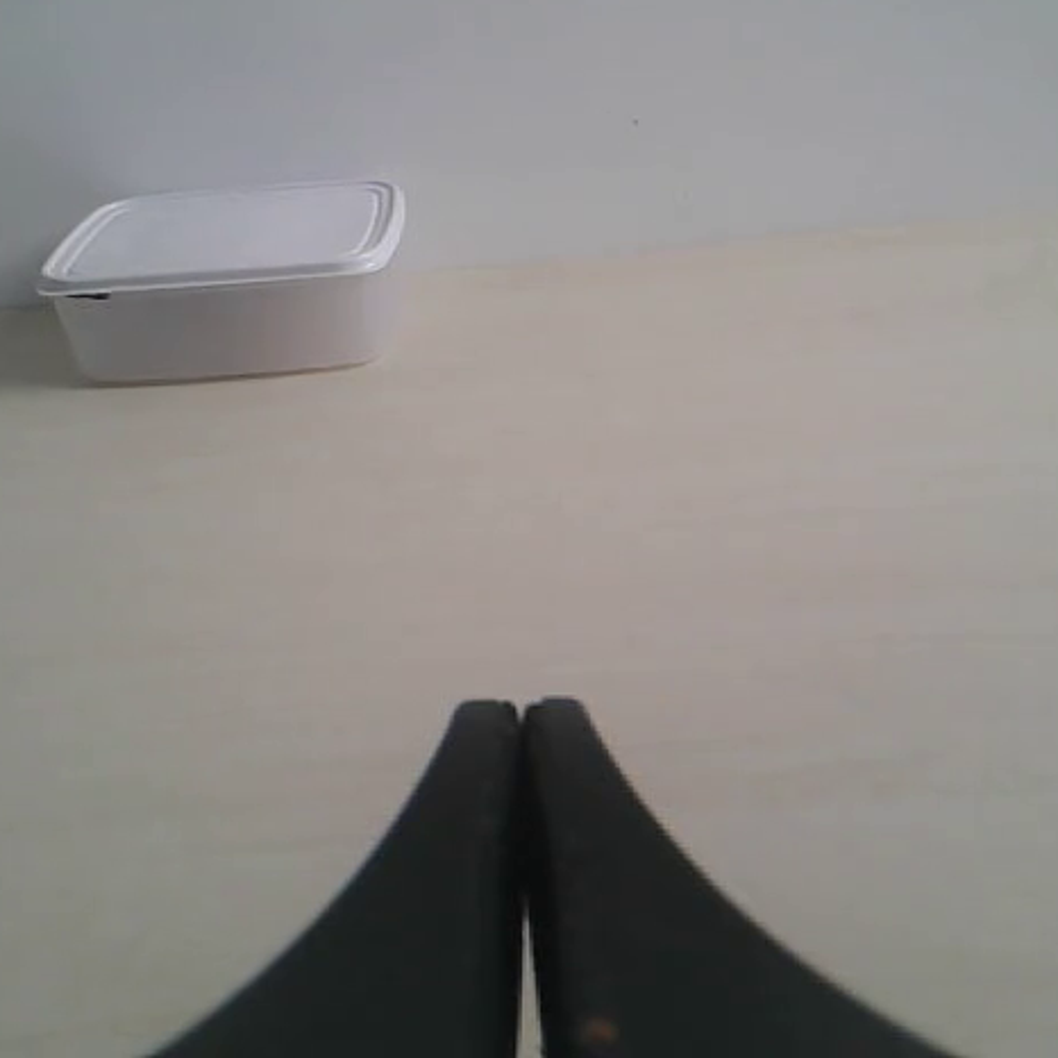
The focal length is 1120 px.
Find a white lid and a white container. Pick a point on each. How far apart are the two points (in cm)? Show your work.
White lid: at (307, 230), depth ≈ 62.1 cm
White container: at (266, 280), depth ≈ 57.9 cm
Difference across the image ≈ 3.7 cm
Depth difference = 62.1 − 57.9 = 4.2 cm
Total distance = √(difference across the image² + depth difference²) = √(3.7² + 4.2²) = 5.6 cm
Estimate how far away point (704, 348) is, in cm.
59.1
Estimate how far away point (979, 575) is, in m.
0.419
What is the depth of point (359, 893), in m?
0.080
